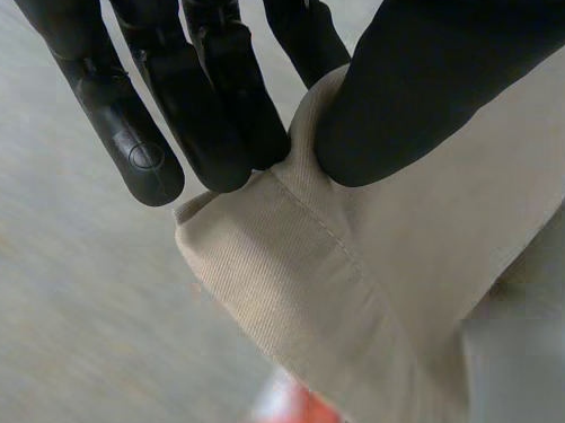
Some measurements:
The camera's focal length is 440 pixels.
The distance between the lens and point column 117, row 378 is 55.6 cm.
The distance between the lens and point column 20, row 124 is 54.6 cm.
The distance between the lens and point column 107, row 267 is 56.2 cm.
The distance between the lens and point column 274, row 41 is 63.7 cm.
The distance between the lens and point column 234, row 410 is 58.9 cm.
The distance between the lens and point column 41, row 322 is 53.8 cm.
